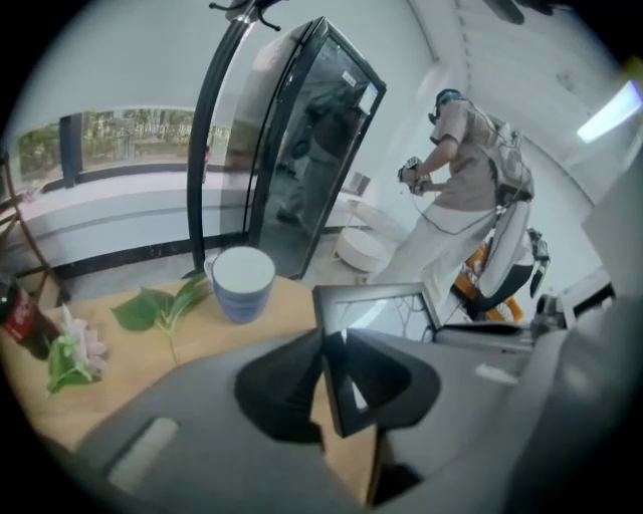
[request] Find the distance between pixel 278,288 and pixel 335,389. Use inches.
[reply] Roughly 8.0in in a straight line.
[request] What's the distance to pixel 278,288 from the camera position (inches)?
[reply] Close to 10.5in.
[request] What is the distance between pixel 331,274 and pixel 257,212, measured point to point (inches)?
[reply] It's about 27.5in.
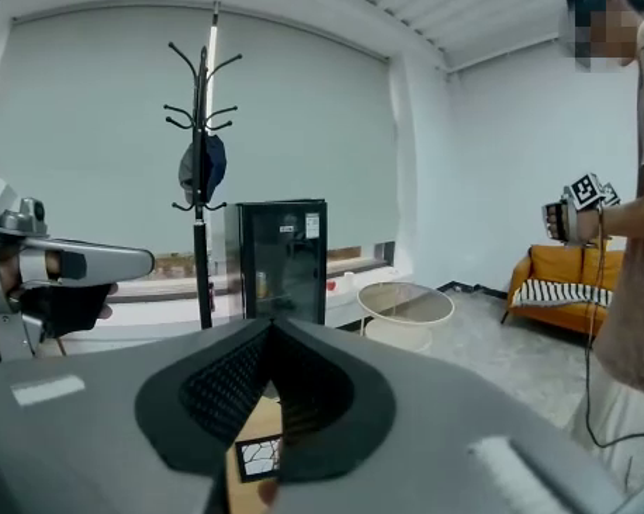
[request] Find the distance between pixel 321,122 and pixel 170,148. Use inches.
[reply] Roughly 42.1in in a straight line.
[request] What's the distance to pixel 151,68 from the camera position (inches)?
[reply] Close to 27.2in.
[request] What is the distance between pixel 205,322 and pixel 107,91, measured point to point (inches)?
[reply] It's about 56.5in.
